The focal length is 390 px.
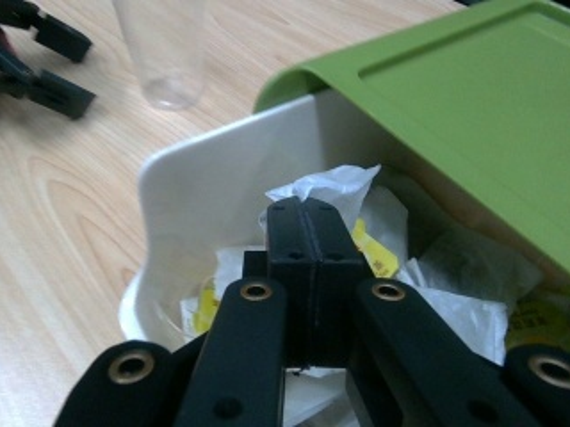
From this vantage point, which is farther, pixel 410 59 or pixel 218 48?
pixel 218 48

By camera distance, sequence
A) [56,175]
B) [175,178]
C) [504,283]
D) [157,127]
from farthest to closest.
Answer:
[157,127], [56,175], [504,283], [175,178]

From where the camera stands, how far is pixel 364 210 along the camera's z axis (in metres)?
0.165

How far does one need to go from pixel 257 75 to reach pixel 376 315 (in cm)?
30.8

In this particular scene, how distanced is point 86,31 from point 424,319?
0.414 metres

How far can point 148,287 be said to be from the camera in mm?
147

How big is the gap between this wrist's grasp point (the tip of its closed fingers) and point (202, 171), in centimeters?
3.5

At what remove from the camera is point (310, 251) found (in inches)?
3.33

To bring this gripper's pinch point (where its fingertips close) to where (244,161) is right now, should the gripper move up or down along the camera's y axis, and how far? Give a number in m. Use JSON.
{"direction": "up", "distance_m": 0.024}

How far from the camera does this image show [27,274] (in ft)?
0.666

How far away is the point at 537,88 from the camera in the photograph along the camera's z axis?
13.3 cm

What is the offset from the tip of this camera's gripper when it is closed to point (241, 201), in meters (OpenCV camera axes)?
(-0.018, -0.011, 0.033)

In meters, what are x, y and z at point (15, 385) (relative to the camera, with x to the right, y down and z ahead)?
(-0.125, 0.080, 0.170)

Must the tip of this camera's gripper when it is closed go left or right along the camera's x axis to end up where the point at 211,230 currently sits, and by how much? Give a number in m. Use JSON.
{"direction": "left", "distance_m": 0.030}

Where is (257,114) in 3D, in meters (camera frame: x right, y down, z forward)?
(-0.009, -0.031, 0.123)

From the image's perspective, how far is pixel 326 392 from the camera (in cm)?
12.2

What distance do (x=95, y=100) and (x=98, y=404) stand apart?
0.994 feet

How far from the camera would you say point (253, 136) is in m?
0.126

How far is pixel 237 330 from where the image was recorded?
0.062 metres

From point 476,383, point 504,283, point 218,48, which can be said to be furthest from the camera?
point 218,48

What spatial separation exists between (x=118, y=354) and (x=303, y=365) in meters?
0.042

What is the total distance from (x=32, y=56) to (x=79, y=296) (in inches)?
9.87

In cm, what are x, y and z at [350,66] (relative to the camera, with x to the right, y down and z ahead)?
(2.0, -4.6, 12.3)

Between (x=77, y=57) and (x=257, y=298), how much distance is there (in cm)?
33.8

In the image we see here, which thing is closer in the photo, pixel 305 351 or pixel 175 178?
pixel 305 351

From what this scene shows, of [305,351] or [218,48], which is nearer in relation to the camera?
[305,351]

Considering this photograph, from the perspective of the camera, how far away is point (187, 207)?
13.0cm
